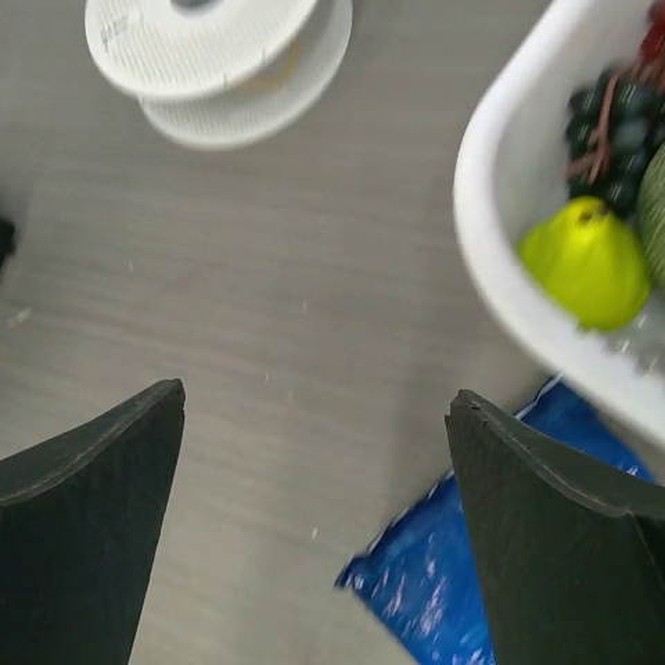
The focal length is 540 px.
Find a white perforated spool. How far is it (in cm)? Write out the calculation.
Pixel: (233, 118)
Edges: (169, 138), (348, 39)
Apparent size = sqrt((348 - 169)**2 + (138 - 39)**2) = 205 px
Physical size ~ 16.5 cm
Depth = focal length * physical size / apparent size = 540 * 16.5 / 205 = 43.5 cm
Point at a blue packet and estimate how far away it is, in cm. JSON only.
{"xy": [414, 578], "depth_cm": 28.2}
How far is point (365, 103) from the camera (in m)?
0.410
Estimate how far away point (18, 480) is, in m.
0.081
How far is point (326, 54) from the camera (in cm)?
42.9
